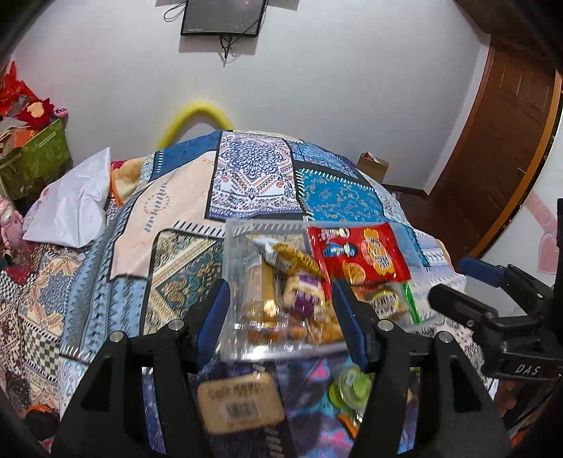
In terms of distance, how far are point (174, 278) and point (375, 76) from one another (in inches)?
60.03

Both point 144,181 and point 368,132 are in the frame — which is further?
point 368,132

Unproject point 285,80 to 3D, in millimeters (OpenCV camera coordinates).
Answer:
(18, -839, 1032)

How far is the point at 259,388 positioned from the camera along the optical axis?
0.526 feet

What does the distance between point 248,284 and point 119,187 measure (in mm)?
561

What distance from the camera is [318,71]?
3.331 ft

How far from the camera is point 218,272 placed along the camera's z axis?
28.9 cm

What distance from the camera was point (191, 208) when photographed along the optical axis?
1.106 ft

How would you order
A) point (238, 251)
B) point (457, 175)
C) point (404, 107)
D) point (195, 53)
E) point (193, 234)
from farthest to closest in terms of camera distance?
point (457, 175) → point (404, 107) → point (195, 53) → point (193, 234) → point (238, 251)

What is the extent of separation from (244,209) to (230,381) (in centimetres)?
27.8

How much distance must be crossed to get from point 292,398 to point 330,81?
1.419m

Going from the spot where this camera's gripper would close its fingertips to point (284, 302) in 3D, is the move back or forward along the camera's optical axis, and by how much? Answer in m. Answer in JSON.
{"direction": "forward", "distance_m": 0.072}

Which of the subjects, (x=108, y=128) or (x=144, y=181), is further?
(x=108, y=128)

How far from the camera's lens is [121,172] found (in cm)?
50.3

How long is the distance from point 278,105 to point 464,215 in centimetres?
182.6

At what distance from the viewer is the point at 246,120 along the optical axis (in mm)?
1172

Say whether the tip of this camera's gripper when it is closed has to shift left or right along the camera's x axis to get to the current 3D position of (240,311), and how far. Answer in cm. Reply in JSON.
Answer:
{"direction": "left", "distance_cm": 3.9}

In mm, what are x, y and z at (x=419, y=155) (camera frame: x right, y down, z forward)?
(1257, -657, 1609)

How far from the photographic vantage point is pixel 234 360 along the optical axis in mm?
152

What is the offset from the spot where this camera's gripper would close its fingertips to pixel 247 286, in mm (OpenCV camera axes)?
(-34, 25, 80)

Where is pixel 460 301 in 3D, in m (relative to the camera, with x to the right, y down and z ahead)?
(0.109, 0.045, 0.092)

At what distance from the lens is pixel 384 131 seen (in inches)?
54.59

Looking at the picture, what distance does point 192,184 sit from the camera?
1.237 feet

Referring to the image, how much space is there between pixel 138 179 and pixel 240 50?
35.28 inches

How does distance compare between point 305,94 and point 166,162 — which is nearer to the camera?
point 166,162

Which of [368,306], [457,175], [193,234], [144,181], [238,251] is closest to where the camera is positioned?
[368,306]

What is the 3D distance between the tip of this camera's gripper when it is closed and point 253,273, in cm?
10.1
